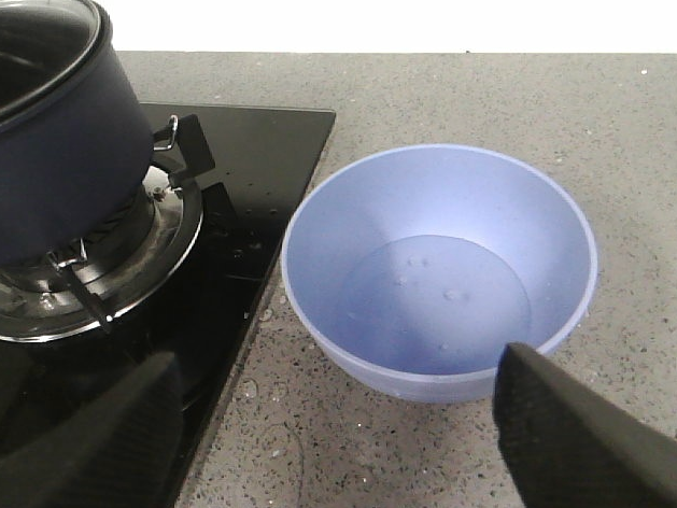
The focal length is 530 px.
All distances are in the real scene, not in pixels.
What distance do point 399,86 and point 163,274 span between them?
26.8cm

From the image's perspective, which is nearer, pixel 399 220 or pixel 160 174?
pixel 399 220

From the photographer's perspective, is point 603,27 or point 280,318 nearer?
point 280,318

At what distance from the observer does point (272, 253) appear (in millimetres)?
360

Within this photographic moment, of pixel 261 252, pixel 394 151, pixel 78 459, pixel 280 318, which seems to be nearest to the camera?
pixel 78 459

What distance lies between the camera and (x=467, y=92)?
1.489 ft

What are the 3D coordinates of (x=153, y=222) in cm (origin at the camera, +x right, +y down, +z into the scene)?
(-13.2, -2.3, 37.8)

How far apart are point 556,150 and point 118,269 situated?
1.058 ft

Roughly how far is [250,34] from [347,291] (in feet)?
1.154

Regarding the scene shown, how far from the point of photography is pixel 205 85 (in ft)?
1.713

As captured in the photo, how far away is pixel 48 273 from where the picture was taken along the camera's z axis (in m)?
0.328

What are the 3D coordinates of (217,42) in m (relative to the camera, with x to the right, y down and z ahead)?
(-0.128, -0.225, 0.560)

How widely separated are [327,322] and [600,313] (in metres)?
0.154

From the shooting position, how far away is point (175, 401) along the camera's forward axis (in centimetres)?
10.7

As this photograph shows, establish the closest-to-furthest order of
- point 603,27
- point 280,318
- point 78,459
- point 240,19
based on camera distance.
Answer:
point 78,459
point 280,318
point 603,27
point 240,19

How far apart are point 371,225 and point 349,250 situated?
2.2 centimetres

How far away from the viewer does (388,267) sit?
0.327 meters

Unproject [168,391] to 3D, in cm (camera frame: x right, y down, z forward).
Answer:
(-3.3, 2.6, 10.3)

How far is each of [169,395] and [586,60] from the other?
1.561 feet

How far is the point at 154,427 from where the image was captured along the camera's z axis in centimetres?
9.7

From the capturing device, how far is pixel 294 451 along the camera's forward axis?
0.899 feet

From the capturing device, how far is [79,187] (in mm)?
285

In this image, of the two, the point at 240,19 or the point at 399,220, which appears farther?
the point at 240,19
